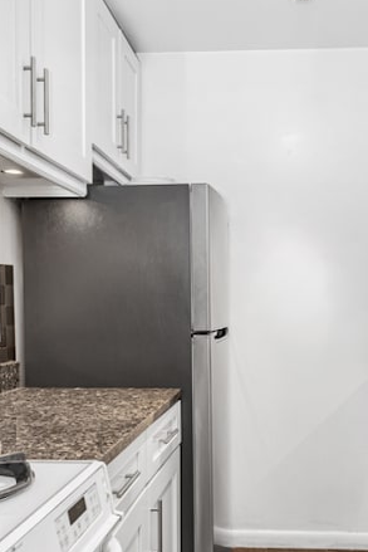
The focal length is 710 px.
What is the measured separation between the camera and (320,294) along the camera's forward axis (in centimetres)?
335

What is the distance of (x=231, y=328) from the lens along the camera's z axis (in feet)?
11.2

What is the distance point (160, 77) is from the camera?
3515mm

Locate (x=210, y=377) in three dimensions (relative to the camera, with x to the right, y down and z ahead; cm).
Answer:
(10, 37, 256)

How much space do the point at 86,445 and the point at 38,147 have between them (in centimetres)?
92

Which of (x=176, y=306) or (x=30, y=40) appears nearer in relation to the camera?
(x=30, y=40)

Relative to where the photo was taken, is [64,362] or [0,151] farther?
[64,362]

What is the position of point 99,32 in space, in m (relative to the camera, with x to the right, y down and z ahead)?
(-0.31, -0.91, 2.78)

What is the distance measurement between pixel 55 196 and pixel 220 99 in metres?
1.18

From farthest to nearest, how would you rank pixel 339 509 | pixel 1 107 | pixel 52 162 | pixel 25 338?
pixel 339 509
pixel 25 338
pixel 52 162
pixel 1 107

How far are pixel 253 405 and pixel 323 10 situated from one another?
1765 mm

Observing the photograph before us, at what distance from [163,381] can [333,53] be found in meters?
1.84

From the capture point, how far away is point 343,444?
330 centimetres

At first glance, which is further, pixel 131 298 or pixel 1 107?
pixel 131 298

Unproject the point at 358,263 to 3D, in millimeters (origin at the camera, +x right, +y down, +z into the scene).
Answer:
(830, -57, 3345)

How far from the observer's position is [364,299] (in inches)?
131

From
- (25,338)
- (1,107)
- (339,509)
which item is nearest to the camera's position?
(1,107)

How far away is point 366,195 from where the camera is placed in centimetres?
336

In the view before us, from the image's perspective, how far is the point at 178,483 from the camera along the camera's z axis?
8.21 feet

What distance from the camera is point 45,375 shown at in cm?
264

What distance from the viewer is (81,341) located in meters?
2.62

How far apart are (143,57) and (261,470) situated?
206cm

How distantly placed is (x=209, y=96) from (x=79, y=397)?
1.76 m
